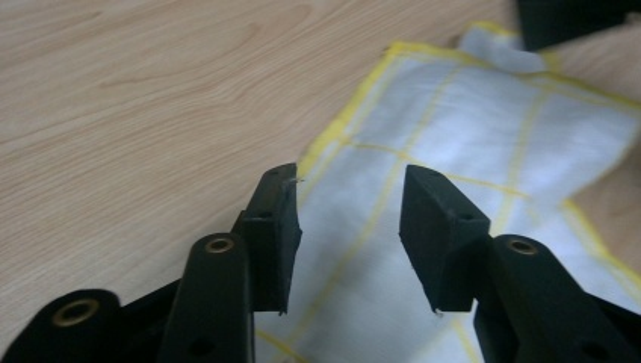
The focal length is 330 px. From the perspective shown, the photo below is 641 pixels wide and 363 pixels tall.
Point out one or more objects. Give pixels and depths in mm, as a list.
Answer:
- cloth [483, 129]: 187 mm

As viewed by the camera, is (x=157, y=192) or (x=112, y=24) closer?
(x=157, y=192)

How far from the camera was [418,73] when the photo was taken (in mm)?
209

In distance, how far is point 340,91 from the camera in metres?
0.193

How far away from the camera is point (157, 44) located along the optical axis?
19.3cm

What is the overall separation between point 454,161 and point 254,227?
0.136 meters

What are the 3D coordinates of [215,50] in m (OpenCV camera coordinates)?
(-0.063, -0.079, 0.196)

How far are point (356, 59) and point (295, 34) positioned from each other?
0.043m

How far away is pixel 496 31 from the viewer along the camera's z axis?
0.239 meters

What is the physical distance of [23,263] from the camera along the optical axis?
5.03 inches

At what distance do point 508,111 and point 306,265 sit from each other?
15.3 centimetres

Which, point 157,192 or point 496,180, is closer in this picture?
point 157,192

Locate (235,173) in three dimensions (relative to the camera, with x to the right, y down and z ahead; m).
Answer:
(-0.041, -0.004, 0.158)

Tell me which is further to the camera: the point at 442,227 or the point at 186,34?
the point at 186,34

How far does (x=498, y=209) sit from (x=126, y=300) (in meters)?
0.173

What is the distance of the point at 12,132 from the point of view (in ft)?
0.506

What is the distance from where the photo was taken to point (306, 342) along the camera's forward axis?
12.7 centimetres

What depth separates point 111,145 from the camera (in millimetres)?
157
